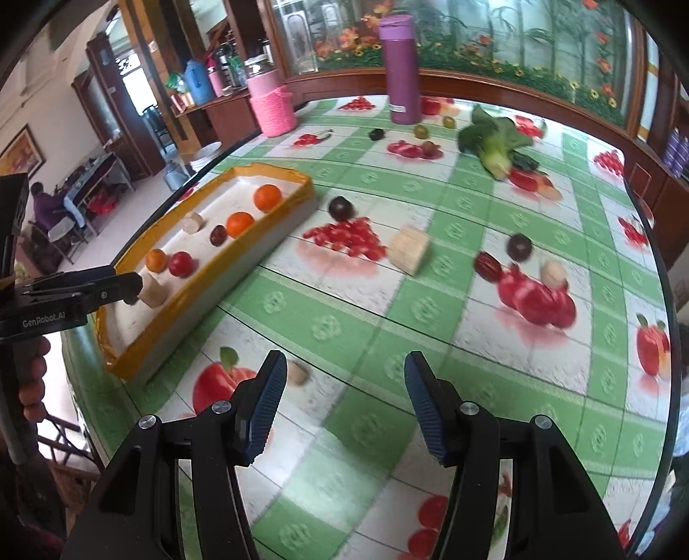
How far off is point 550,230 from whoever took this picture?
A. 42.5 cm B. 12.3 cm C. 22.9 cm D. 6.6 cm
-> C
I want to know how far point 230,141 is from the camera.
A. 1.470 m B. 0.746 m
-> A
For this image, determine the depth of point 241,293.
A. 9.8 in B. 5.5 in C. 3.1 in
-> A
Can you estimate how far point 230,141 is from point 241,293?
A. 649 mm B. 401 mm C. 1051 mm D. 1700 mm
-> D
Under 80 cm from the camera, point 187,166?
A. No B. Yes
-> A
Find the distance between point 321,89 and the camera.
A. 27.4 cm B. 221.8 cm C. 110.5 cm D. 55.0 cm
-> C
